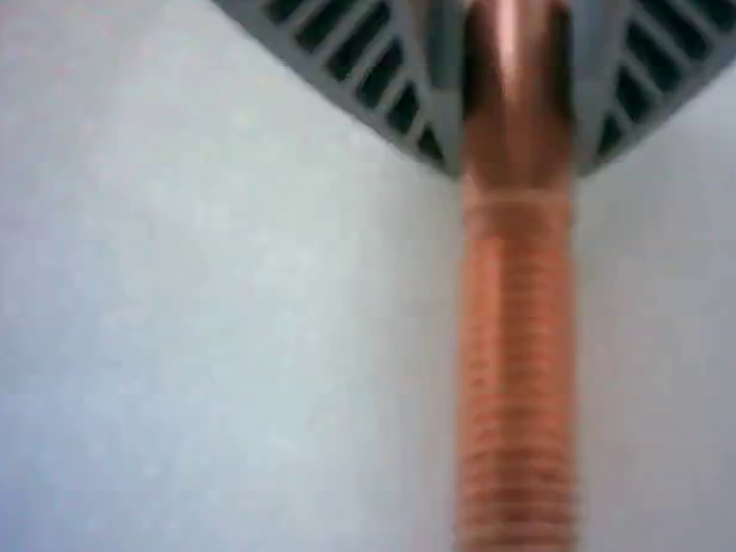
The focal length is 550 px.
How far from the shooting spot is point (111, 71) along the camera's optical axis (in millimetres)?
102

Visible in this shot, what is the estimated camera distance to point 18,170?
0.111 m

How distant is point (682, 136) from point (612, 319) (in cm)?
4.2

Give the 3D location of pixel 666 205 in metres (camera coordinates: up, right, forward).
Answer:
(0.013, 0.057, 0.106)

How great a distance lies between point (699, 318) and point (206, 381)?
0.380ft

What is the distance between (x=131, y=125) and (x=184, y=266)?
0.031 metres

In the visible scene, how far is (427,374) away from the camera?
13.3cm

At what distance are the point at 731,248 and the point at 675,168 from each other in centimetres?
2.4

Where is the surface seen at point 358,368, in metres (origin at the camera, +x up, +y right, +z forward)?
(-0.022, -0.002, 0.133)

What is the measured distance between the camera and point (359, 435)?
0.481 ft

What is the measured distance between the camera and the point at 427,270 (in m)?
0.118

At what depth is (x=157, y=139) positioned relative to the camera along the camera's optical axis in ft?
0.352

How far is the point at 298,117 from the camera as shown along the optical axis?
4.10 inches

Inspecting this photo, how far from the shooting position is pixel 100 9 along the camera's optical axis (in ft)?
0.324

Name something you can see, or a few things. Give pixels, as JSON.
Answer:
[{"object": "copper-coloured threaded metal bolt", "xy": [518, 375]}]
